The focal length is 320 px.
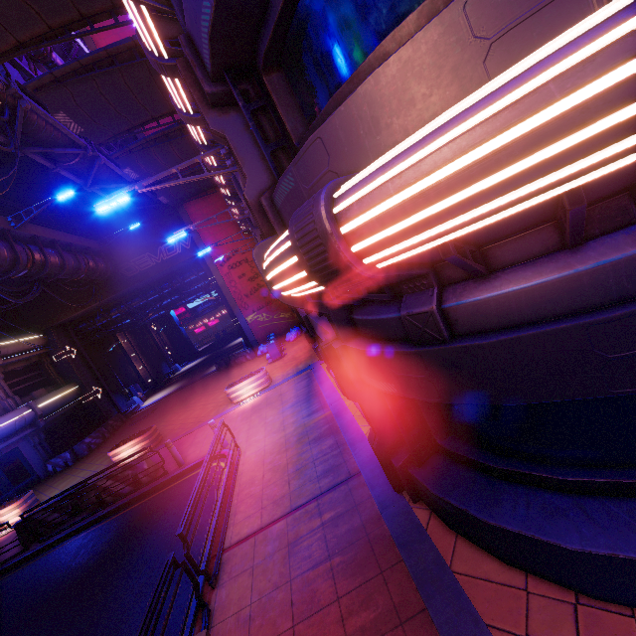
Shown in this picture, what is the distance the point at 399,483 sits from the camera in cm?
564

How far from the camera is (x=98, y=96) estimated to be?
10883 mm

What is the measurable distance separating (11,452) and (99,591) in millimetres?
18550

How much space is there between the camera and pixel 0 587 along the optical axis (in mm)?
9875

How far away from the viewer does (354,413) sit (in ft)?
29.9

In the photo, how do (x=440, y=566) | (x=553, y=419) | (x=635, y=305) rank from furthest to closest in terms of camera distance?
(x=440, y=566), (x=553, y=419), (x=635, y=305)

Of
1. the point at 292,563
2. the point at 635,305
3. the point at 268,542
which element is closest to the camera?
the point at 635,305

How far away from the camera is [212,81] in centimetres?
427

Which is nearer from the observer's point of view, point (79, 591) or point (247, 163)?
point (247, 163)

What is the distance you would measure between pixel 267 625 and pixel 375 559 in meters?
1.78

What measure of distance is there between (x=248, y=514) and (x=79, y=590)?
494 cm

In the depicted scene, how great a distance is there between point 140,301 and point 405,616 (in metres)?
30.7

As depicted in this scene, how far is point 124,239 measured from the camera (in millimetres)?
24797

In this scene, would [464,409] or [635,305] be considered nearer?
[635,305]

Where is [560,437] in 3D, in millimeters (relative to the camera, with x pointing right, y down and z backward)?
(2664, 1313, -3486)

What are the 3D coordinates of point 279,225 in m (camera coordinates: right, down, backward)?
(-0.55, -1.34, -4.57)

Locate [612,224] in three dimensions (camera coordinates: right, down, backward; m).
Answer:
(2.17, -0.69, -2.34)

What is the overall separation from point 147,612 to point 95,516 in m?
9.34

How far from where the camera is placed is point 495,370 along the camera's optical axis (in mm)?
2834

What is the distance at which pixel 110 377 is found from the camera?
97.9ft

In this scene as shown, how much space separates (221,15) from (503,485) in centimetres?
627

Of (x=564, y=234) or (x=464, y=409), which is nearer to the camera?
(x=564, y=234)

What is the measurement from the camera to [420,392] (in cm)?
358
